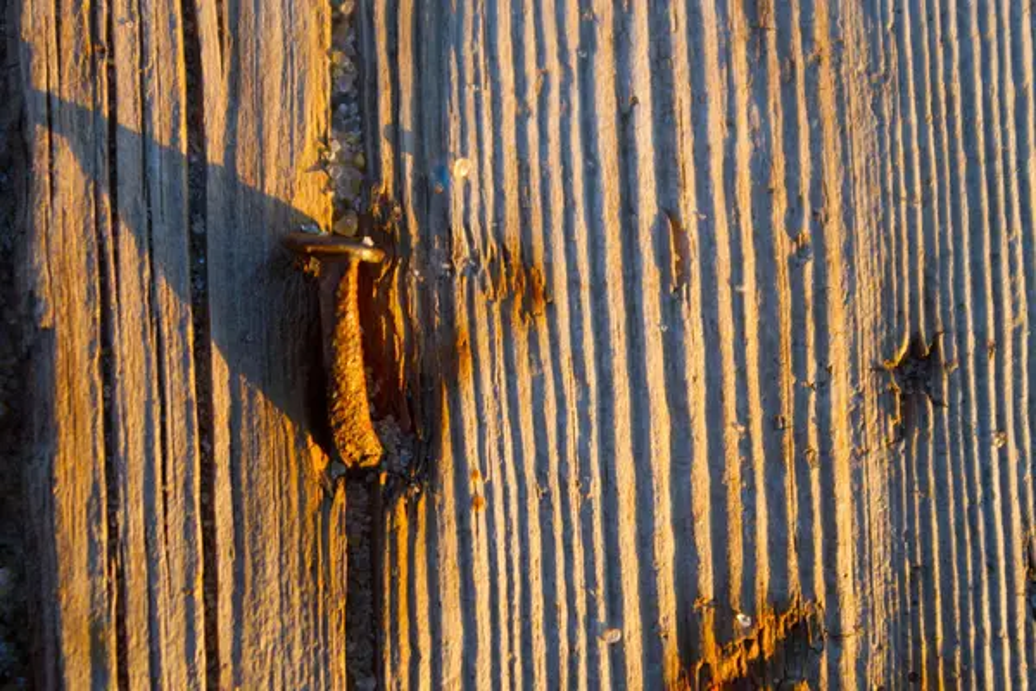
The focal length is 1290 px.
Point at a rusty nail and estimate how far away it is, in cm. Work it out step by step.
Position in the image: (342, 342)
Endpoints: (330, 235), (358, 467)
Size in the image = sqrt((358 - 330)**2 + (467 - 235)**2) = 234 px
True size ~ 2.1 cm
Distance = focal length * true size / size in the image = 1290 * 2.1 / 234 = 11.6 cm
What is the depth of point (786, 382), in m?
0.123
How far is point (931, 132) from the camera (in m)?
0.124
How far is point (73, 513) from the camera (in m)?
0.116
